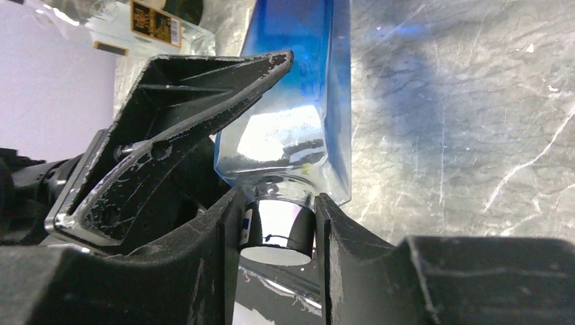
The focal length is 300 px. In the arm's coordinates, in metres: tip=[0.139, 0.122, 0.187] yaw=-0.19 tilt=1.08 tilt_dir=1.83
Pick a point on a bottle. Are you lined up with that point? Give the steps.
Bottle: pixel (278, 145)
Where the gripper would land, going straight down: (404, 187)
Error right in the picture ≈ 0.015 m (measured parallel to the ground, though from here the point appears left of the landing spot)
Error up in the picture ≈ 0.025 m
Picture right, in the arm's axes = (cos(yaw), sin(yaw)) = (cos(-0.19), sin(-0.19)) = (0.982, -0.189)
Picture up, in the arm's axes = (-sin(yaw), cos(yaw)) = (0.189, 0.982)
Move = error right · picture right + error up · picture up = 0.015 · (0.982, -0.189) + 0.025 · (0.189, 0.982) = (0.019, 0.022) m
New position = tip + move = (0.139, 0.122) + (0.019, 0.022) = (0.158, 0.144) m
Length of the move = √(0.019² + 0.022²) = 0.029 m
Lined up (within 0.02 m)? 0.029 ≥ 0.02, so no
